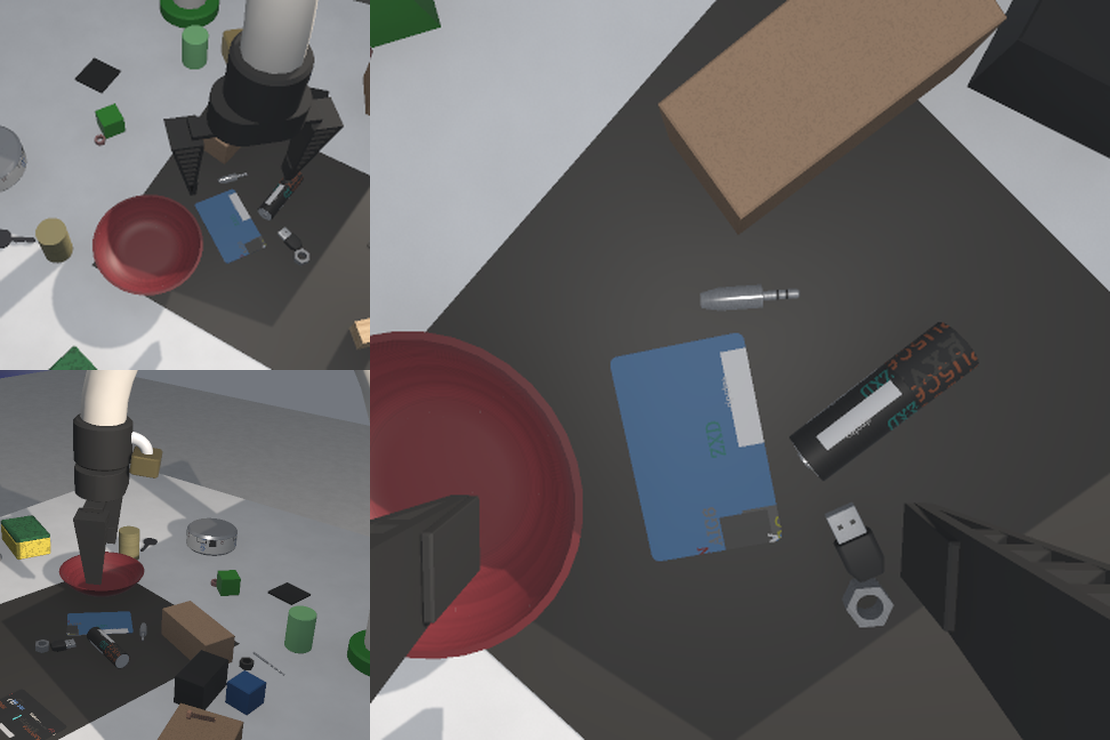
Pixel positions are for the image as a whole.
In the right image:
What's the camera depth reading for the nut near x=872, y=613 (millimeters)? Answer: 229 mm.
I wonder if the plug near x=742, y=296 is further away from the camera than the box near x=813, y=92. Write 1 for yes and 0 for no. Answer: 1
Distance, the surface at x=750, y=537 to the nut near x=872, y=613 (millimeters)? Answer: 57 mm.
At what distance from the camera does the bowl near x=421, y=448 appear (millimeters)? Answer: 217 mm.
